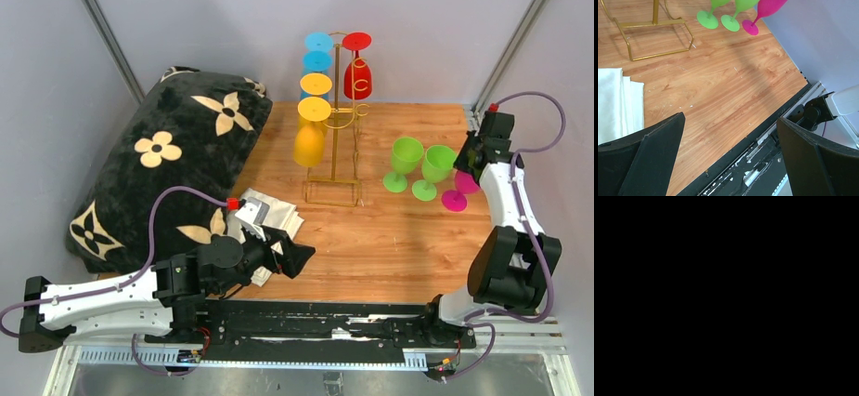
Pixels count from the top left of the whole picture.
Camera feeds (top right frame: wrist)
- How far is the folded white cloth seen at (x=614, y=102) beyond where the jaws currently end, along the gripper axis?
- 9.3 cm along the approach axis.
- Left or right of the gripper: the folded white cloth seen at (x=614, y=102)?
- Left, as far as I can tell.
